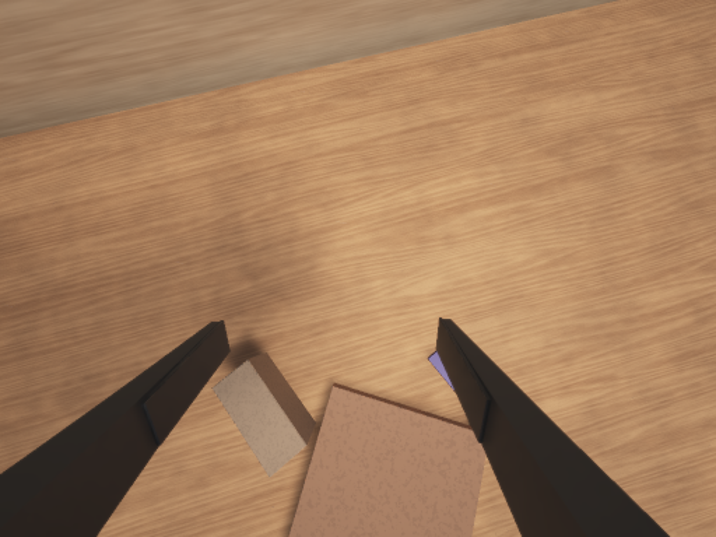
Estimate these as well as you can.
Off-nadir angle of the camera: 11°
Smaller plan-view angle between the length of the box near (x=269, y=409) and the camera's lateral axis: 51°
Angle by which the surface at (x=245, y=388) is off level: 0°
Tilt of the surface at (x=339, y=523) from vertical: 90°
